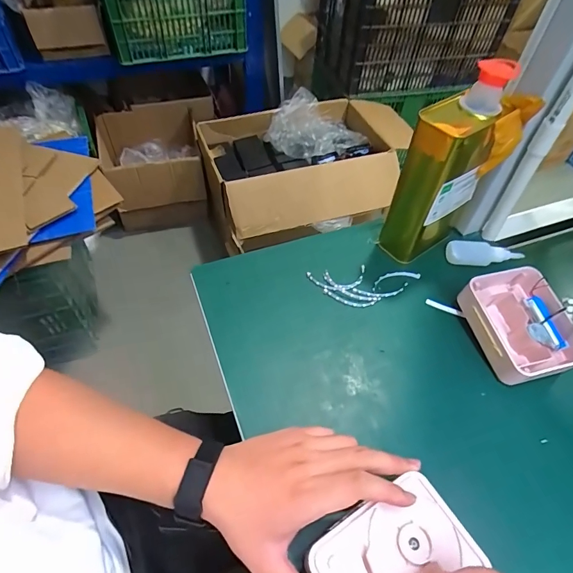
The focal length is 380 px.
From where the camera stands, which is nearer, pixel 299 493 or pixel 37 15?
pixel 299 493

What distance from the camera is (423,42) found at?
140.2cm

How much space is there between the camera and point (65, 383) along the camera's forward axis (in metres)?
0.390

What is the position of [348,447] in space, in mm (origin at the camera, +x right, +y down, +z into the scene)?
(57, 147, 352)

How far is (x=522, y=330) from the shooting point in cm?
45.0

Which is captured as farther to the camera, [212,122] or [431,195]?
[212,122]

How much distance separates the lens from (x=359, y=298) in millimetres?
509

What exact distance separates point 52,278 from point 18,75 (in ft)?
2.420

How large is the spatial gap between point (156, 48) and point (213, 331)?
4.022ft

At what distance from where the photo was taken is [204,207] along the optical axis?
1.499 meters

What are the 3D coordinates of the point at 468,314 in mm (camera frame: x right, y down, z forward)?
(227, 35, 479)

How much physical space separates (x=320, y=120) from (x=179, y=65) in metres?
0.558

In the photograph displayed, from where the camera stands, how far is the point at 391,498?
1.017 ft

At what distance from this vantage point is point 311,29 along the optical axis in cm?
170.1

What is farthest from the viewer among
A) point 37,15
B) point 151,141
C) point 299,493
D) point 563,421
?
point 151,141

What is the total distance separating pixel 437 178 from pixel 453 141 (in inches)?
1.96

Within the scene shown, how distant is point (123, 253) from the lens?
178.8cm

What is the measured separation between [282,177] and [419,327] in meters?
0.870

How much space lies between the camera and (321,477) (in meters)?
0.324

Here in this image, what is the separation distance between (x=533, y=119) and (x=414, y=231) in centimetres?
17.8

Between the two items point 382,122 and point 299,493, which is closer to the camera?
point 299,493

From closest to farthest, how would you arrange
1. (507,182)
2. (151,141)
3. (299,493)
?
(299,493)
(507,182)
(151,141)

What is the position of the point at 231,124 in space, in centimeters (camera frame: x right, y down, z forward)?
(-20.7, -60.5, 143.6)
